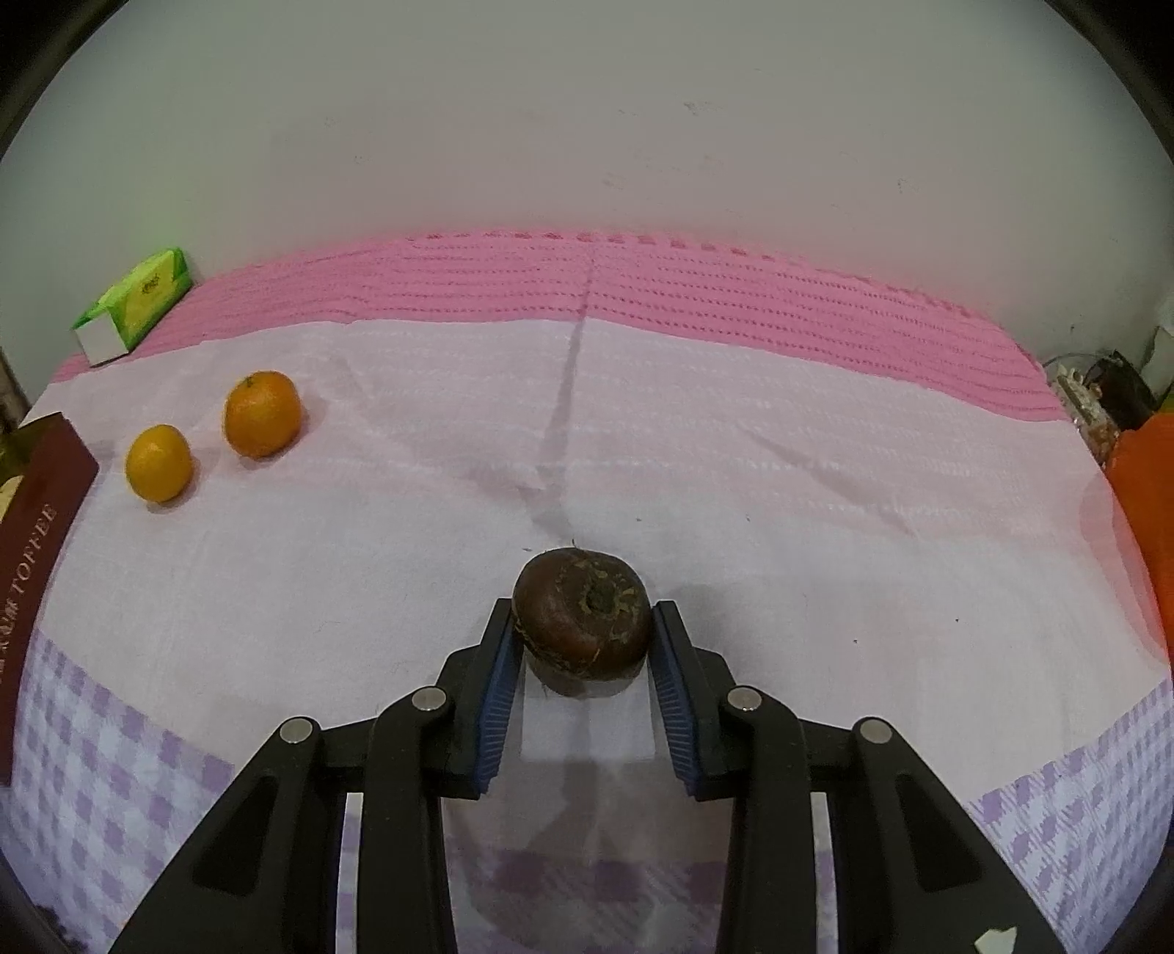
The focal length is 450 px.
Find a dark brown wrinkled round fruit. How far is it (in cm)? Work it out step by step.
Location: (580, 604)
Edge pixels: (512, 600), (651, 626)
Size in the image = √((651 - 512)² + (626 - 600)²) = 141 px
Physical size ≈ 3.3 cm
Distance = focal length × physical size / size in the image = 450 × 3.3 / 141 = 10.5 cm
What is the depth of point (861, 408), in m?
0.208
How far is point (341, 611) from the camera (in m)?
0.128
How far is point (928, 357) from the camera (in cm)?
25.6
